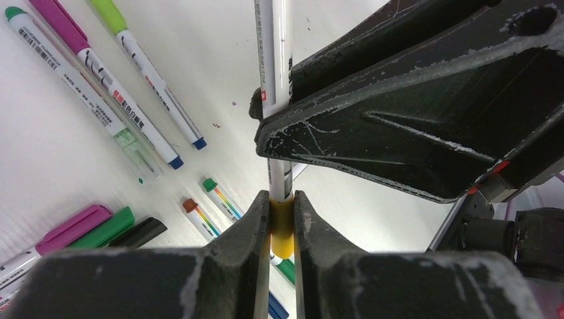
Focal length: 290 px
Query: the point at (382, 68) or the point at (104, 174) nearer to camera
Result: The point at (382, 68).
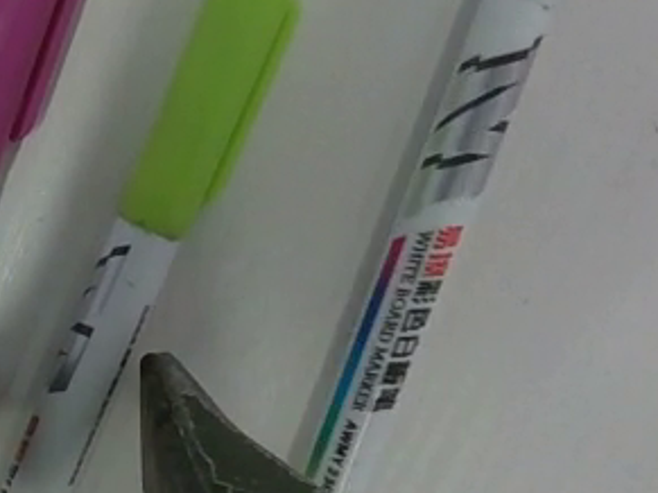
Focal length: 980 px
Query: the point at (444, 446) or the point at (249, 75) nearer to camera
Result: The point at (249, 75).
